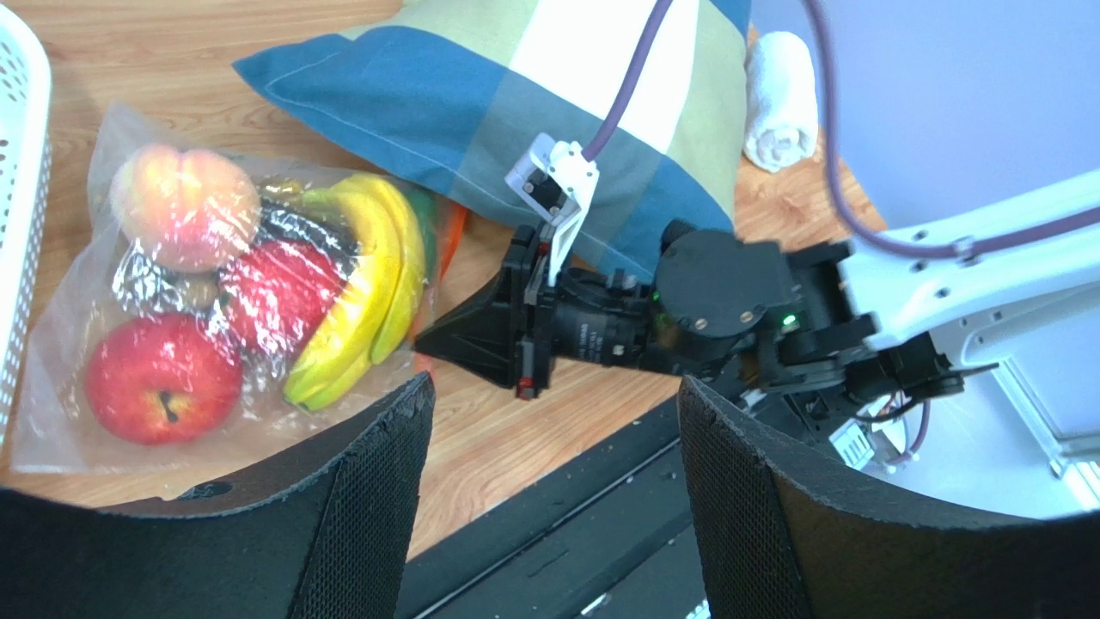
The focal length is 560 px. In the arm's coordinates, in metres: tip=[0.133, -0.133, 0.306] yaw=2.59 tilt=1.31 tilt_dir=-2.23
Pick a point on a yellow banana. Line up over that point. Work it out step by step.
Yellow banana: at (345, 334)
Spot straight below the gripper: (403, 492)
Offset right in the image ≈ -0.056 m
Offset up in the image ≈ 0.085 m
Image right, in the arm's axes = (cos(yaw), sin(yaw)) = (cos(2.59), sin(2.59)) = (-0.852, 0.524)
Image up, in the arm's axes = (-sin(yaw), cos(yaw)) = (-0.524, -0.852)
Move = offset right * image right + offset up * image up = -0.056 * (-0.852, 0.524) + 0.085 * (-0.524, -0.852) = (0.003, -0.102) m
Target = tip + move = (0.133, -0.133) + (0.003, -0.102) = (0.136, -0.235) m
Length of the move = sqrt(0.003^2 + (-0.102)^2) = 0.102 m
Lined up to begin with (within 0.02 m)? 0.102 >= 0.02, so no
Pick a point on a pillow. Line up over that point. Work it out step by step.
Pillow: at (433, 88)
Spot straight below the gripper: (403, 492)
Offset right in the image ≈ -0.027 m, after correcting for the viewing angle (in raw pixels, the point is right of the landing spot)
Offset up in the image ≈ 0.256 m
Image right, in the arm's axes = (cos(yaw), sin(yaw)) = (cos(2.59), sin(2.59)) = (-0.852, 0.524)
Image up, in the arm's axes = (-sin(yaw), cos(yaw)) = (-0.524, -0.852)
Move = offset right * image right + offset up * image up = -0.027 * (-0.852, 0.524) + 0.256 * (-0.524, -0.852) = (-0.111, -0.232) m
Target = tip + move = (0.133, -0.133) + (-0.111, -0.232) = (0.022, -0.365) m
Length of the move = sqrt((-0.111)^2 + (-0.232)^2) = 0.257 m
Lined up to begin with (within 0.02 m)? 0.257 >= 0.02, so no
